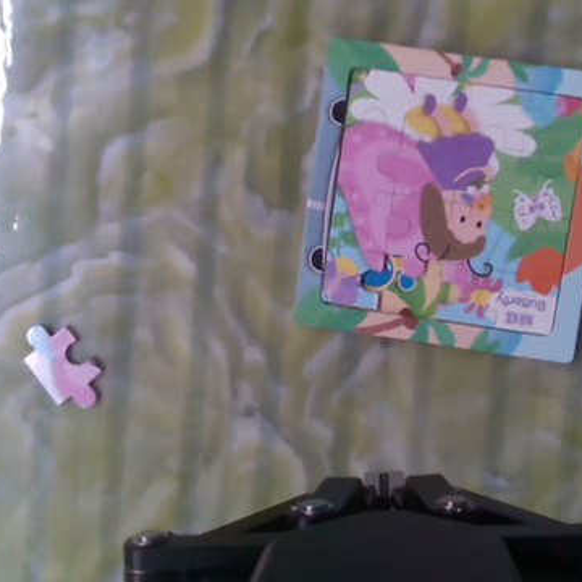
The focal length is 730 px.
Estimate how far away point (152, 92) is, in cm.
37.8
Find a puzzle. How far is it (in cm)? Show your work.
Position in the image: (463, 152)
Edges: (436, 342), (475, 59)
Size in the image = sqrt((475 - 436)^2 + (342 - 59)^2) = 286 px
Real size ≈ 14.6 cm
Depth = focal length * real size / size in the image = 730 * 14.6 / 286 = 37.3 cm
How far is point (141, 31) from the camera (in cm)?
37.6
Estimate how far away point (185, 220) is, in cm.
38.3
